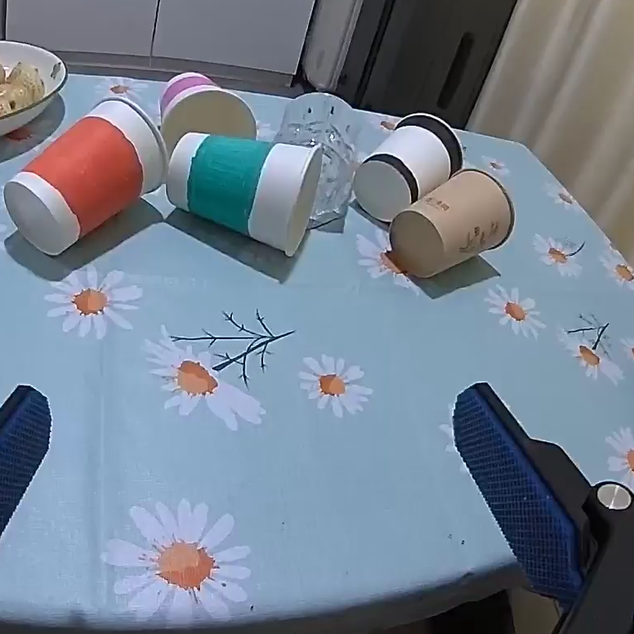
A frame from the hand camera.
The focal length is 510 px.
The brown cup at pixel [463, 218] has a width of 0.057 meters.
